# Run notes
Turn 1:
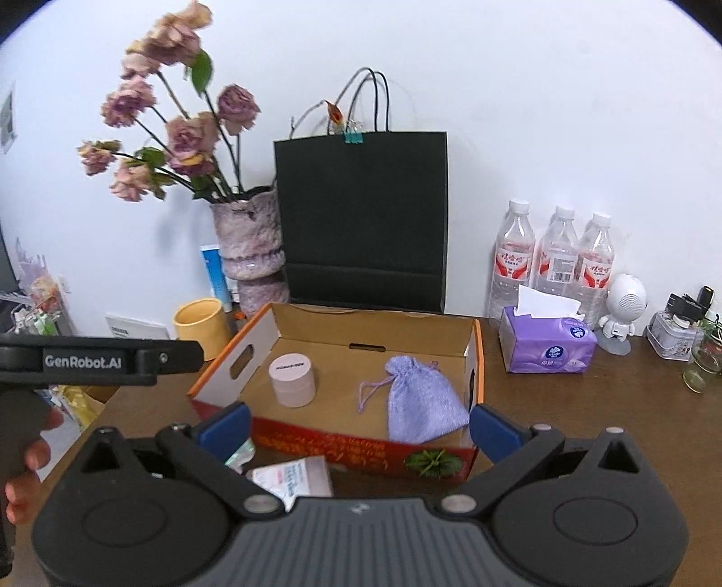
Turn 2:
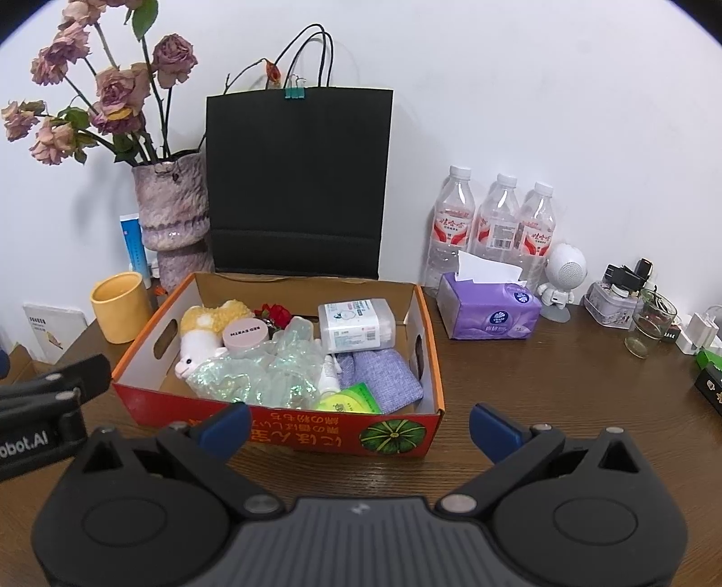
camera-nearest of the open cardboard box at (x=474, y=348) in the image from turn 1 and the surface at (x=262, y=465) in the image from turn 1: The surface at (x=262, y=465) in the image from turn 1.
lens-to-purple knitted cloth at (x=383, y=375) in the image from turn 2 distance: 14 inches.
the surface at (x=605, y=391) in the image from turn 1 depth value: 16 inches.
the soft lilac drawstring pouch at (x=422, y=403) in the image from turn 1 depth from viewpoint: 15 inches.
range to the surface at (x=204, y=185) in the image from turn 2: 18 inches.
